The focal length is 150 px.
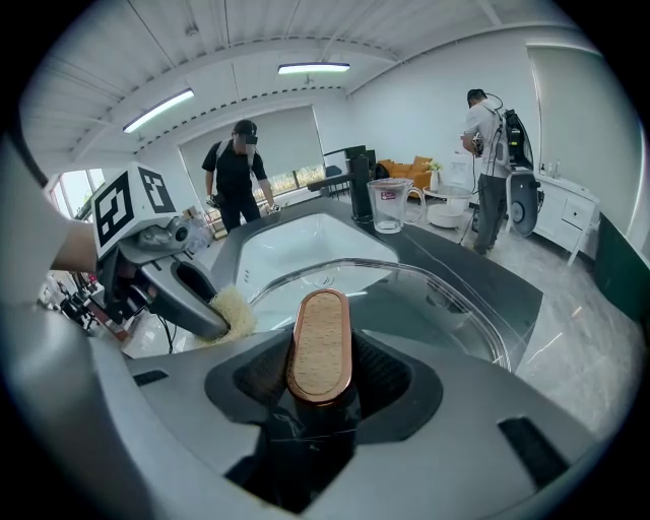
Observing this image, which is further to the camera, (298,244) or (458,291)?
(298,244)

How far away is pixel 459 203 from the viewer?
1747 mm

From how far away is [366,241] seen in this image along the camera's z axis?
329mm

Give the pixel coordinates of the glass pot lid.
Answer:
(436, 306)

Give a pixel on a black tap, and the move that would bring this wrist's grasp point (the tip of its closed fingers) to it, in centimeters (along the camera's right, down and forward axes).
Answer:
(359, 183), offset (9.1, -22.9, 23.2)

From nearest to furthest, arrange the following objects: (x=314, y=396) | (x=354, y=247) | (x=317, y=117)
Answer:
(x=314, y=396), (x=354, y=247), (x=317, y=117)

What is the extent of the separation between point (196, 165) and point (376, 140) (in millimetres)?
4468

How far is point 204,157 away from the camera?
2819mm

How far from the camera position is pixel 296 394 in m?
0.07

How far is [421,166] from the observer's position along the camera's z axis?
7.312 ft

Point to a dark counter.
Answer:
[497,271]

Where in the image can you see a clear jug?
(388,206)

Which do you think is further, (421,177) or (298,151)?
(298,151)

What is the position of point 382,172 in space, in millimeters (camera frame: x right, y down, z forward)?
(1220, -1783, 2844)

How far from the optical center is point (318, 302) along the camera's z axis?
0.11 m

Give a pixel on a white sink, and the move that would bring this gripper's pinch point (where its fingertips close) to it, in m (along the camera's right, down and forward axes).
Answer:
(296, 239), offset (-0.093, -0.120, 0.442)

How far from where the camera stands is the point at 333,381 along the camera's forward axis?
67 mm

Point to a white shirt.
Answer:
(491, 164)

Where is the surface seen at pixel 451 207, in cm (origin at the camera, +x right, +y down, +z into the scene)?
(165.4, -64.9, 160.2)

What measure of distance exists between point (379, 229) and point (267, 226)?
16.20 inches

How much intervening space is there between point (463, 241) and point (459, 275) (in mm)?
1786

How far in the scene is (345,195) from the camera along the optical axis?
360.8 cm

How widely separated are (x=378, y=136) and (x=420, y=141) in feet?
3.89
